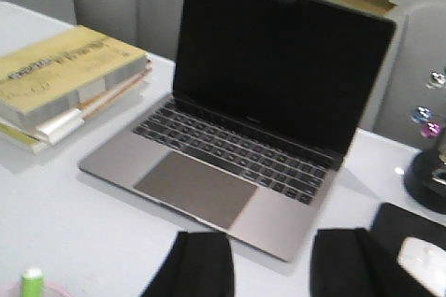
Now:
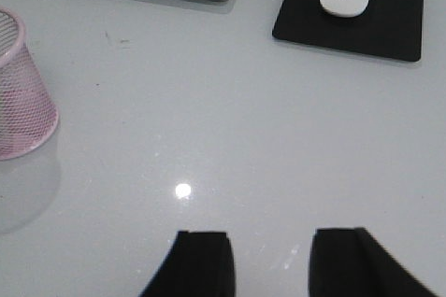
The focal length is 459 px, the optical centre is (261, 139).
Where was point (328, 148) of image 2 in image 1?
out of view
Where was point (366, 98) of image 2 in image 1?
out of view
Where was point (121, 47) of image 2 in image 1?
out of view
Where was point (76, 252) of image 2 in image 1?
out of view
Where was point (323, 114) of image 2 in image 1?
out of view
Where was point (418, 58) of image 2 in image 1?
out of view
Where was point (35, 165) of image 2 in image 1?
out of view
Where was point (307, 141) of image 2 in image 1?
out of view
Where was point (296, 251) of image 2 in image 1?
out of view
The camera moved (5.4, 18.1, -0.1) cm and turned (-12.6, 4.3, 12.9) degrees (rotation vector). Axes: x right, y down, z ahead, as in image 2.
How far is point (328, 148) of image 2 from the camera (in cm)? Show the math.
Same point in image 1: out of view, so can't triangulate
Depth ≈ 41.9 cm
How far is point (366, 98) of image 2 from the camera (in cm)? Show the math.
Same point in image 1: out of view, so can't triangulate
Depth ≈ 45.9 cm
